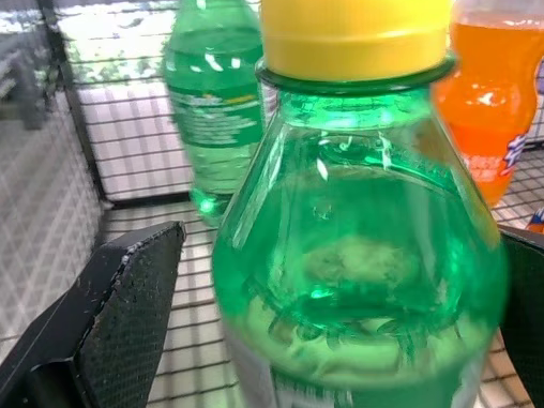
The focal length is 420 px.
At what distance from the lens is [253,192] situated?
0.283 ft

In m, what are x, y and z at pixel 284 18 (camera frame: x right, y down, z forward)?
(0.002, -0.028, 0.062)

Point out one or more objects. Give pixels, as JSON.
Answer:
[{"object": "bottle", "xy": [356, 268]}]

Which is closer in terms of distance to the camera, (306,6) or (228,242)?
(306,6)

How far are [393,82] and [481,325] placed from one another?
5.0 centimetres

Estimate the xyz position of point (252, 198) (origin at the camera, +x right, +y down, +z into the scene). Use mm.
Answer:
(-4, -1, 86)

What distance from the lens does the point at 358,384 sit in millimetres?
77

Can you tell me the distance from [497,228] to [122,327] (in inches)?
2.83

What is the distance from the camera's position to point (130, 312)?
0.072 metres

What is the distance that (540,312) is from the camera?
0.072m

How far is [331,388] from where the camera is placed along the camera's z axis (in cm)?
7.7

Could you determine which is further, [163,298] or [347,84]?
[163,298]

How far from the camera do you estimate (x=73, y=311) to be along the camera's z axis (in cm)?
6.4

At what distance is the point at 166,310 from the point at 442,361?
5.7 cm

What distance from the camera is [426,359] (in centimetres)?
7.7

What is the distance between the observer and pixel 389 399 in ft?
0.259

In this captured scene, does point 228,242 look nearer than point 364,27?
No

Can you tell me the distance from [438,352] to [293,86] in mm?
55
